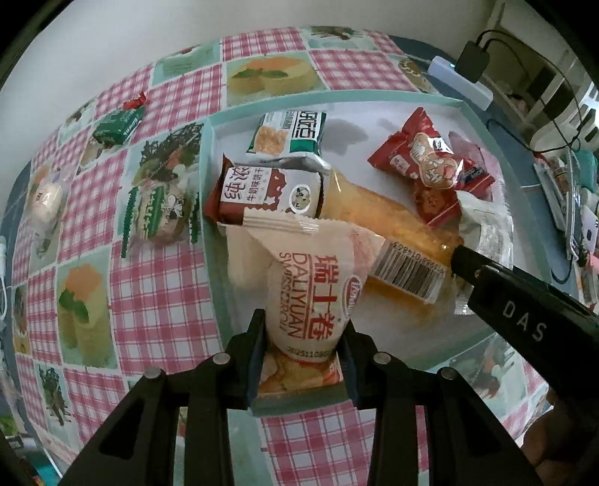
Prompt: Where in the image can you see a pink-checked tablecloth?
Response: (150, 292)

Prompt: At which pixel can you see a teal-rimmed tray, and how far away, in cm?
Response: (205, 209), 14.3cm

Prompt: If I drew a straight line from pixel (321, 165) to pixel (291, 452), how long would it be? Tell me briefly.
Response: Approximately 20.7cm.

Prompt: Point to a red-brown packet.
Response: (262, 194)

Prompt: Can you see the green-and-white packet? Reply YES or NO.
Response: YES

